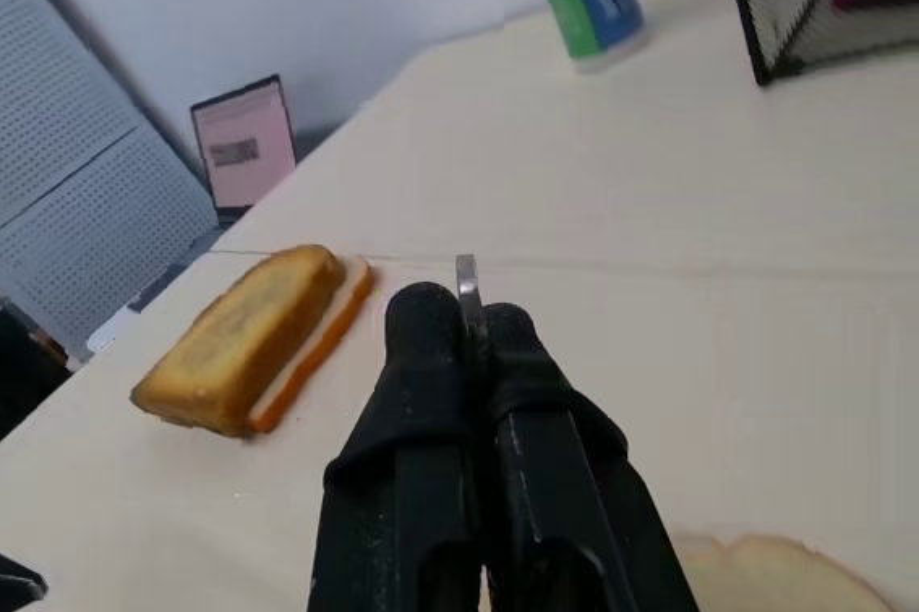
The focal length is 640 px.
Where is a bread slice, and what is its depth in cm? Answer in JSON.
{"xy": [208, 384], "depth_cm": 36.5}
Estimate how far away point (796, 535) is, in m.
0.175
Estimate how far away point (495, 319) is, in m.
0.092
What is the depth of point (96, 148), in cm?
140.4
